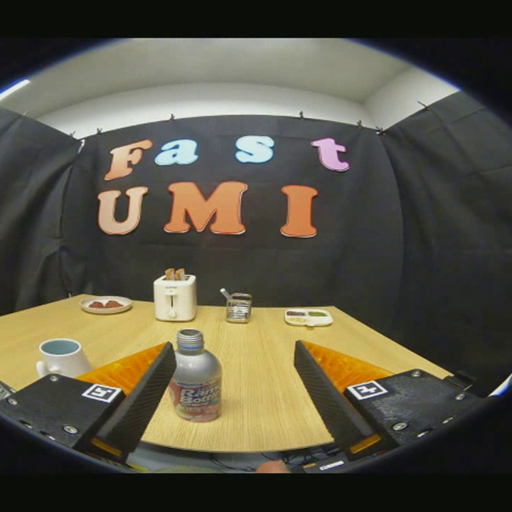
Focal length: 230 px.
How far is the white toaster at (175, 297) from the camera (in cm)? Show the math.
Real size ~ 15.4 cm
Endpoints: (154, 299), (196, 297)
Size in the image = sqrt((196 - 154)**2 + (299 - 297)**2) = 42 px
Distance from the camera = focal length * real size / size in the image = 230 * 15.4 / 42 = 84.3 cm
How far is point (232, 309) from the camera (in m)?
0.797
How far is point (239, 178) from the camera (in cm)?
102.4
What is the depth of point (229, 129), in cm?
103.7
